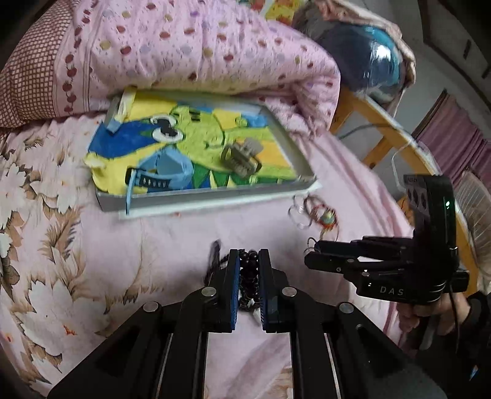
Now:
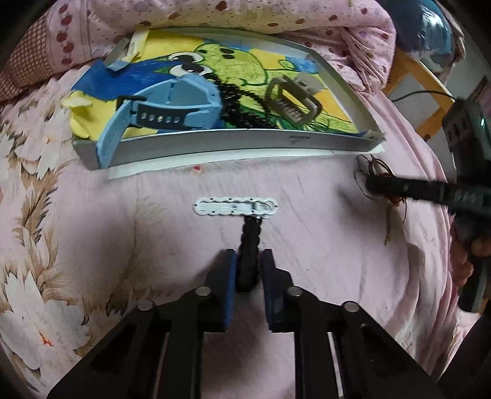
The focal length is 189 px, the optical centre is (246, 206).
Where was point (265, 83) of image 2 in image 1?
[222, 144]
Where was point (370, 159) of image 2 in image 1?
[305, 196]
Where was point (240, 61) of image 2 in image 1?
[204, 124]
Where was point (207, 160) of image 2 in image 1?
[182, 208]
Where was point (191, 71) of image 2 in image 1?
[167, 134]
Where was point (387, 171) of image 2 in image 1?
[321, 204]
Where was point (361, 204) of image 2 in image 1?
[295, 233]
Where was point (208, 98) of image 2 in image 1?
[182, 168]
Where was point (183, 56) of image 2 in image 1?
[162, 119]
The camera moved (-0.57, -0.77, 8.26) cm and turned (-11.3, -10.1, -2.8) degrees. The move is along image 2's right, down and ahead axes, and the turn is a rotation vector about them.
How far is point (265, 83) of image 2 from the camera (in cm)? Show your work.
In image 1: (222, 144)
Lens distortion: too large to triangulate
Depth ~ 21.0 cm
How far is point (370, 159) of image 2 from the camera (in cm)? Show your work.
In image 1: (305, 196)
Lens distortion: too large to triangulate
Depth ~ 21.9 cm
